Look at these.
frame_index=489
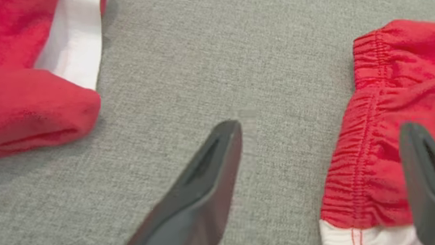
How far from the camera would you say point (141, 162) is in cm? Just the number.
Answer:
18.2
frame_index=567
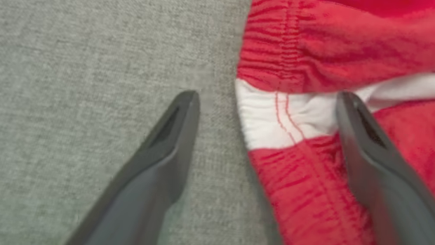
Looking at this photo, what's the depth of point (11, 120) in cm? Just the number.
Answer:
10.1
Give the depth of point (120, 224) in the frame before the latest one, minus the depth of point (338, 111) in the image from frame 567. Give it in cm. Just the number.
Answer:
6.6
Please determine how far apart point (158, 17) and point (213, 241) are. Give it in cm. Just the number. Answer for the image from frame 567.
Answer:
7.5
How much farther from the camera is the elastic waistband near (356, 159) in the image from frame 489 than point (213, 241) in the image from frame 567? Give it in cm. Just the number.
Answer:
6.6
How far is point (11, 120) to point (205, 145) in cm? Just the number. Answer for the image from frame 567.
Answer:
5.4
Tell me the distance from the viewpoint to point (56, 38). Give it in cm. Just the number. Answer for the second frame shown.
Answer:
11.2
